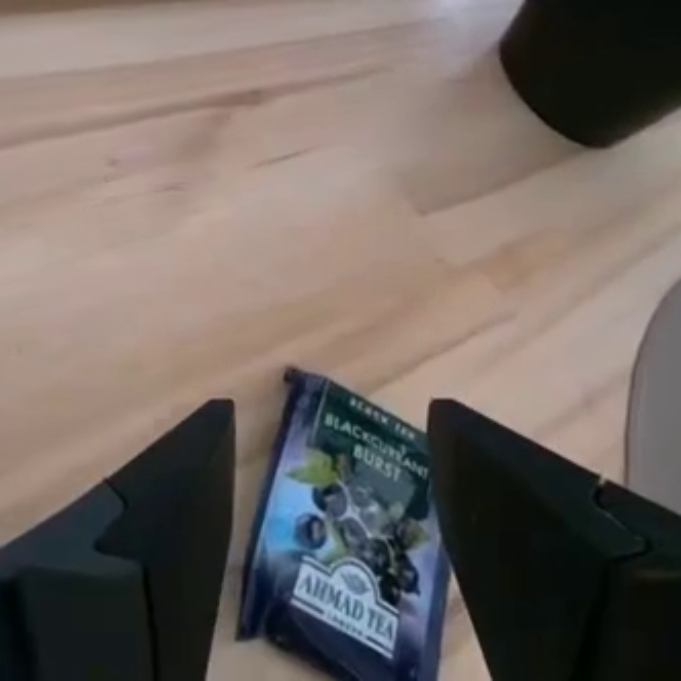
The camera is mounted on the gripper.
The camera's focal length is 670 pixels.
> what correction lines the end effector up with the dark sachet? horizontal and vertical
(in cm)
right 0.7 cm; down 6.3 cm
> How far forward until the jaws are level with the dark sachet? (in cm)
3.3 cm
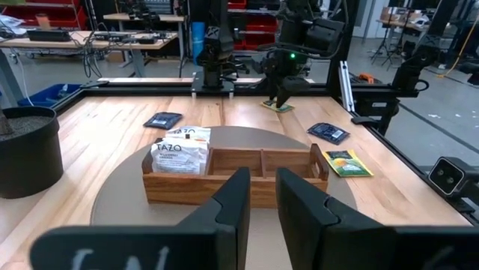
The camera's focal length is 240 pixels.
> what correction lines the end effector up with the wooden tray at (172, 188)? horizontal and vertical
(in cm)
left 10.2 cm; down 11.8 cm
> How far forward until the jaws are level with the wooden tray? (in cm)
18.2 cm
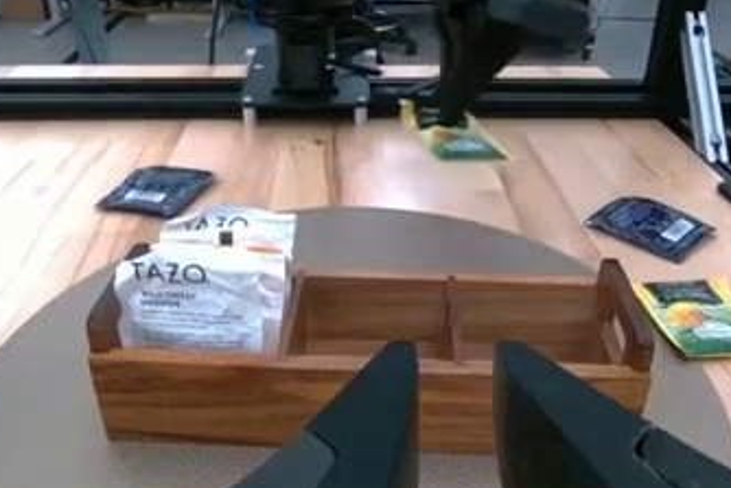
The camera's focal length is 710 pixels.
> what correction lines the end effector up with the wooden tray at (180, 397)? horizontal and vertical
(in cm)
left 10.4 cm; down 11.0 cm
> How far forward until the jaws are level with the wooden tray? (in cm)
17.3 cm
